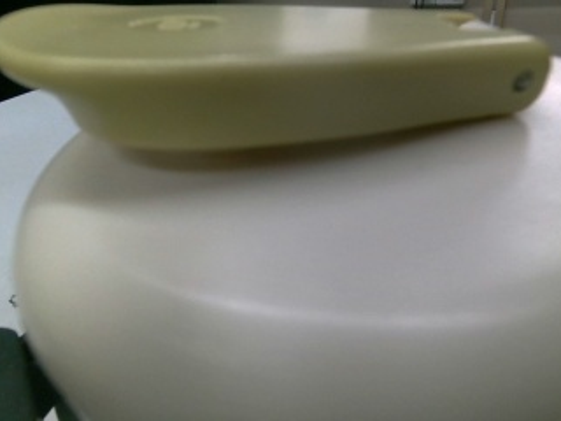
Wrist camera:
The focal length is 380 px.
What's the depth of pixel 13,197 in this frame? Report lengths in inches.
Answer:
11.3 in
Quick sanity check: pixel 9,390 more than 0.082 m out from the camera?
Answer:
No
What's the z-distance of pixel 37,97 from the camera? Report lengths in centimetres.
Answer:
49.1 cm
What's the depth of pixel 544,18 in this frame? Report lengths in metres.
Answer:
1.079 m
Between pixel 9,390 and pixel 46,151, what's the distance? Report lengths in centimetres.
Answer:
35.5 cm
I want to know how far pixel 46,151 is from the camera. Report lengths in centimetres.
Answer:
34.5 cm
